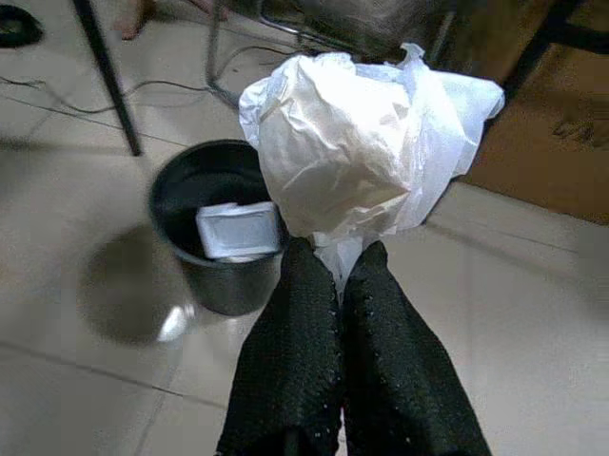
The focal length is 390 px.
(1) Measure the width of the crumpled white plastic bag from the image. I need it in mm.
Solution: 48mm
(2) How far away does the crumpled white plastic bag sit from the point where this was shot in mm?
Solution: 75mm
